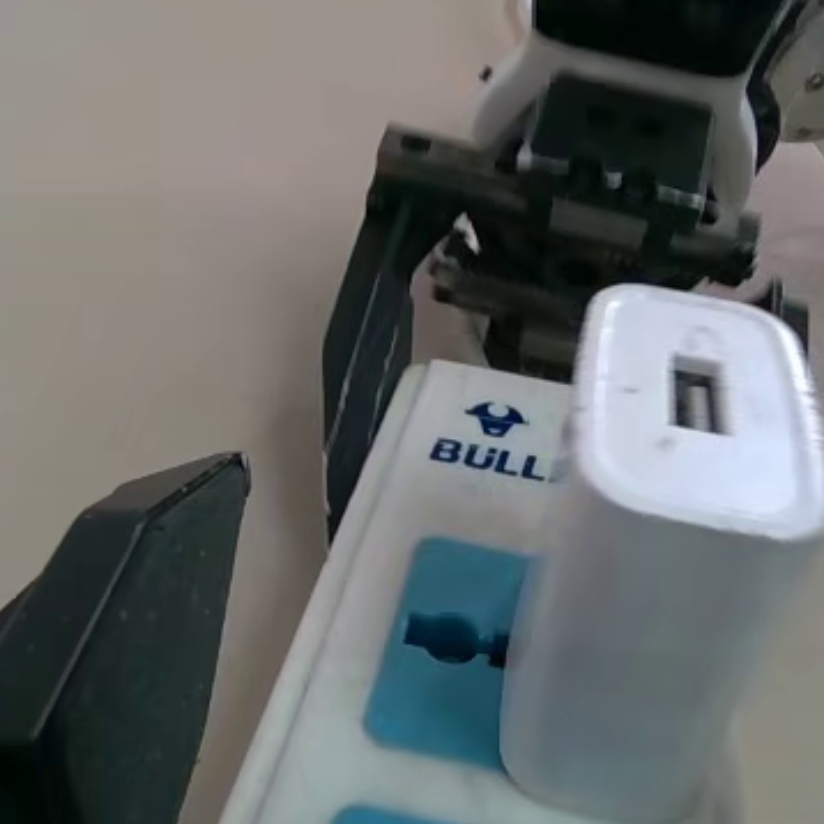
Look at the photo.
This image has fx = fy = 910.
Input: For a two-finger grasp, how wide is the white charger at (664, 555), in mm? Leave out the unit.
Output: 24
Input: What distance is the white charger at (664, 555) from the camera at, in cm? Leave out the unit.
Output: 8.8
